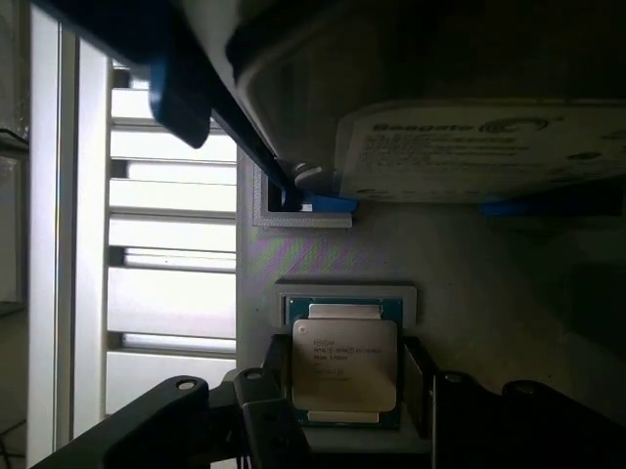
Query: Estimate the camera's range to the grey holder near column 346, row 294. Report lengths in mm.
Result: The grey holder near column 346, row 294 sits about 155 mm away.
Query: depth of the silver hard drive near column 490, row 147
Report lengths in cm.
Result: 6.1 cm, roughly.
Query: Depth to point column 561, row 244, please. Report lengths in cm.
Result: 16.0 cm.
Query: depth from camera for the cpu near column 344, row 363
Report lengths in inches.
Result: It's 5.9 in away.
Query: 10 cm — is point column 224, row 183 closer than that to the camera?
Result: nope
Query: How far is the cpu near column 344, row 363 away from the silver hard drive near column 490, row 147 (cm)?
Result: Straight line: 11.0 cm.
